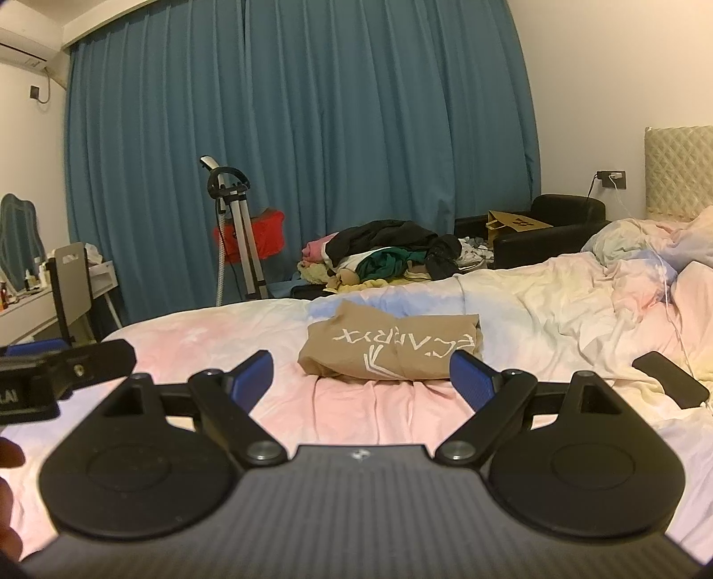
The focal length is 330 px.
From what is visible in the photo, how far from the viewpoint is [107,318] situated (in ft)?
5.286

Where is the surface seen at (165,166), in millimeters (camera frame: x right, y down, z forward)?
(-1087, -647, 1507)

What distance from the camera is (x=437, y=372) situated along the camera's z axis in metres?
0.437

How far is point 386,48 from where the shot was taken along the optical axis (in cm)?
151.1

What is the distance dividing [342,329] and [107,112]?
6.648 feet

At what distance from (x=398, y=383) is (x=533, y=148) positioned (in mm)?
1886

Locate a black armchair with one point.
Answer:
[557,223]

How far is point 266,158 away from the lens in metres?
1.610

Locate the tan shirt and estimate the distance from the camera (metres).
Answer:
(392,352), 0.467 metres

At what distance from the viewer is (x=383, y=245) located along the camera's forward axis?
1.441m

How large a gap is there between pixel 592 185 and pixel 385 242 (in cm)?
121.3

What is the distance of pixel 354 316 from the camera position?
1.823ft

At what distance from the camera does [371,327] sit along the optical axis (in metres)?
0.523

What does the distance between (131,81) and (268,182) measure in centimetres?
115.0

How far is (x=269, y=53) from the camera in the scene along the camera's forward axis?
1460mm

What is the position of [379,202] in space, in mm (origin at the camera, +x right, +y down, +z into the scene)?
(83, -429, 1716)
